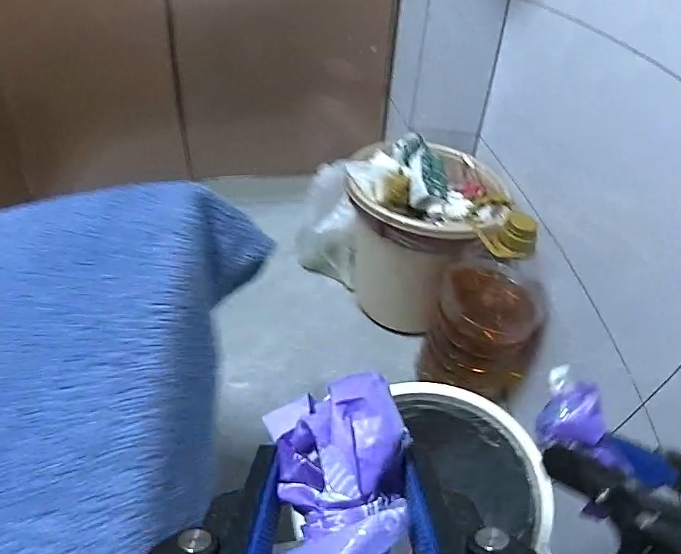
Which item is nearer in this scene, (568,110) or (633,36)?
(633,36)

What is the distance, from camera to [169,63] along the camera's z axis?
794 millimetres

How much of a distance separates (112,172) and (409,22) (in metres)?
0.745

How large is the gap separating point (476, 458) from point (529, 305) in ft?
0.849

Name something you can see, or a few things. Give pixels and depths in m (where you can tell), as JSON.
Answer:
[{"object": "white trash bin", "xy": [543, 490]}, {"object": "crumpled purple wrapper", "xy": [339, 490], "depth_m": 0.099}]

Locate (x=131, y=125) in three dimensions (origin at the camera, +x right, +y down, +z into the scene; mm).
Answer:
(-469, -359, 877)

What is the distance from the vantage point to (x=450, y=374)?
65.2cm

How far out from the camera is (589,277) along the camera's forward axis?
0.499 meters

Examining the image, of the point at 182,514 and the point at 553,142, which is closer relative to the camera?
the point at 182,514

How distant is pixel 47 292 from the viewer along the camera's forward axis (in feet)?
0.771

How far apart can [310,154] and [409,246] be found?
0.468 meters

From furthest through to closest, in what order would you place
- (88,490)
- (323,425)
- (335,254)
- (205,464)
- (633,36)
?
(335,254) > (633,36) > (205,464) > (88,490) > (323,425)

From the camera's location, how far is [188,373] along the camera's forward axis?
22.1cm

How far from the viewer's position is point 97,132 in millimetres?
868

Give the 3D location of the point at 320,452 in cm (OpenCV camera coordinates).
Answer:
(-0.5, 4.5, 10.7)

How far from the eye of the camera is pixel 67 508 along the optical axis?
0.142 metres

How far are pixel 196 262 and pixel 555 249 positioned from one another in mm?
504

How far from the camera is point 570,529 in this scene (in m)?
0.495
